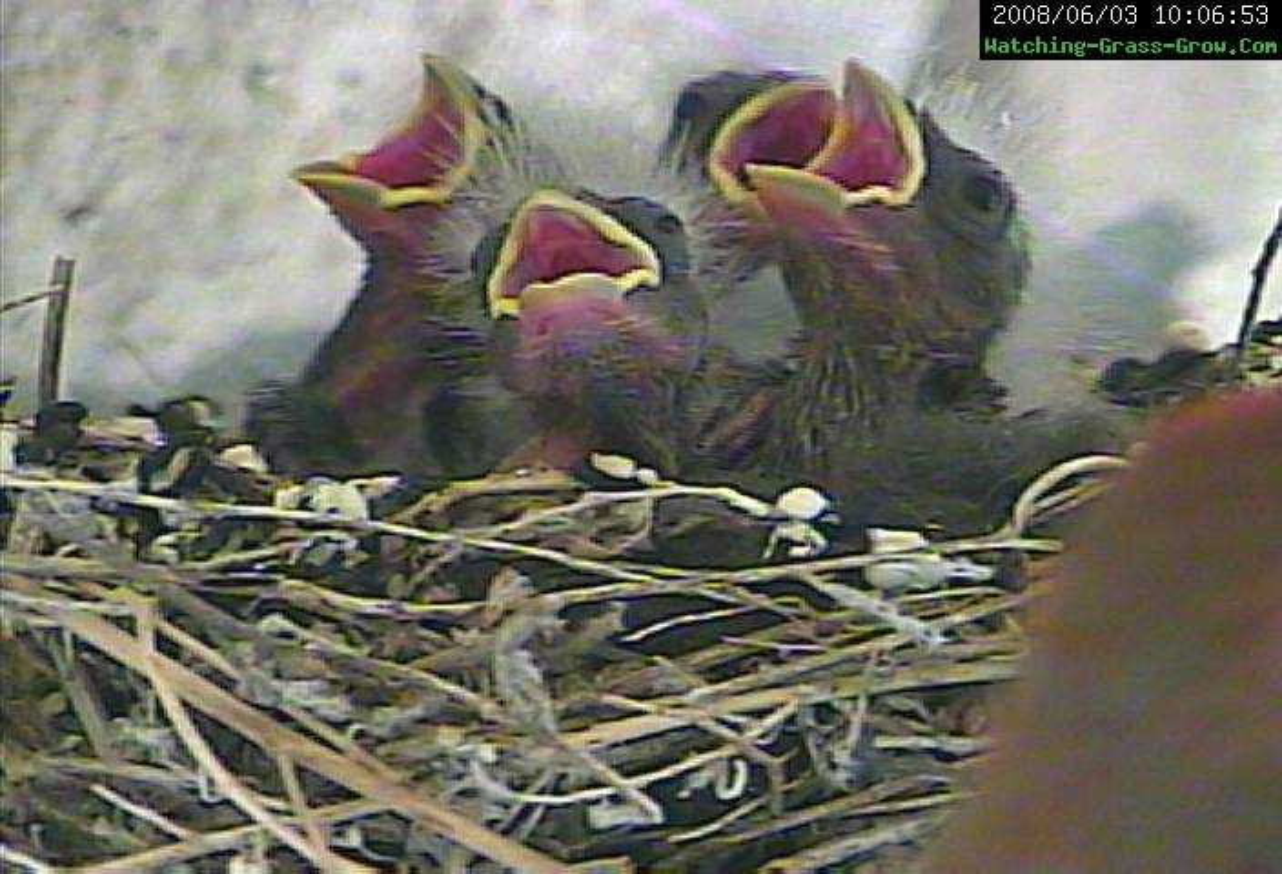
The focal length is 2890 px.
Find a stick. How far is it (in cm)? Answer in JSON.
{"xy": [55, 328], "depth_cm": 23.0}
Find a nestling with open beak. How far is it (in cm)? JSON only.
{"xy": [392, 292], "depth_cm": 22.1}
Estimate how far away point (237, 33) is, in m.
0.22
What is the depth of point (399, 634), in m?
0.22
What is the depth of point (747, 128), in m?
0.21
